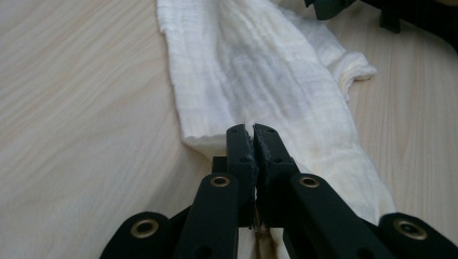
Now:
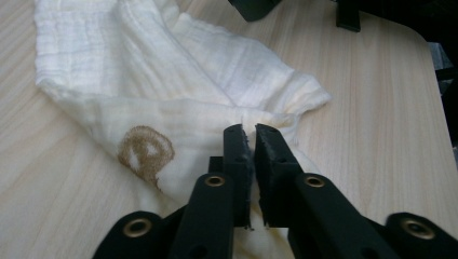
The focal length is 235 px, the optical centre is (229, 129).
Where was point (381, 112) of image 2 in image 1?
[415, 93]
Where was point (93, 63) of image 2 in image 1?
[196, 18]
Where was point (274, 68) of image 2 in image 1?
[332, 45]
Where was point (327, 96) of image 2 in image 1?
[375, 69]
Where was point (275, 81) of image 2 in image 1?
[333, 54]
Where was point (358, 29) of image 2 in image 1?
[398, 31]
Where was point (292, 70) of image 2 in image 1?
[344, 50]
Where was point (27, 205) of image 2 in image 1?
[158, 99]
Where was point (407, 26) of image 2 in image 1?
[439, 36]
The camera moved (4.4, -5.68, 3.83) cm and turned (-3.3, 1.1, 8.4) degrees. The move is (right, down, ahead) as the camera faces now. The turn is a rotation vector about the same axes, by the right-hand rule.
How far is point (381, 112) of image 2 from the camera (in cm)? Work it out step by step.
Same point in image 1: (415, 93)
Lens distortion: small
With the camera's turn undone = (415, 93) rotated by (3.3, -1.1, -8.4) degrees = (402, 53)
Parallax in y = 53 − 112 = -59 px
Pixels from centre = 53 − 129 = -76 px
Depth = (focal length × move down − pixels from centre × move ahead) / parallax = (235 × (-5.68) − (-76) × 3.83) / (-59) = (-1334.8 − (-291.08)) / (-59) = -1043.72 / (-59) = 17.7 cm
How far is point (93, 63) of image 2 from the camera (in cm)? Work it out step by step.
Same point in image 1: (196, 18)
Lens distortion: small
With the camera's turn undone = (196, 18) rotated by (3.3, -1.1, -8.4) degrees = (173, 7)
Parallax in x = 173 − 93 = 80 px
Pixels from centre = 173 − 229 = -56 px
Depth = (focal length × move right − pixels from centre × move ahead) / parallax = (235 × 4.4 − (-56) × 3.83) / 80 = (1034 − (-214.48)) / 80 = 1248.48 / 80 = 15.6 cm
